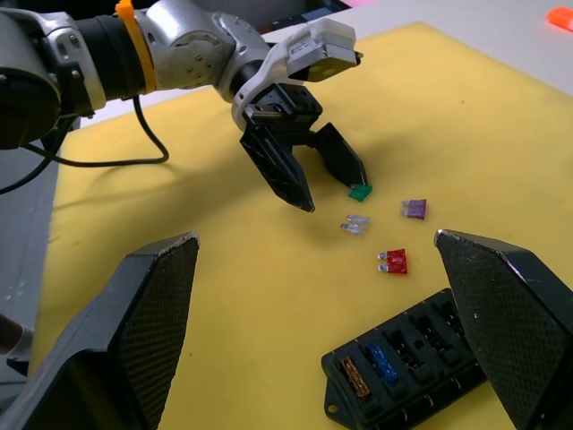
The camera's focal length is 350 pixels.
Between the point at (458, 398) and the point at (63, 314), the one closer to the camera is the point at (458, 398).
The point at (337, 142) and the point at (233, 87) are 0.11 m apart.
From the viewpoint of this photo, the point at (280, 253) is 0.27 m away.
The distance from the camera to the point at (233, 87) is 0.31 m.
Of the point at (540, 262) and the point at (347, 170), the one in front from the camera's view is the point at (540, 262).
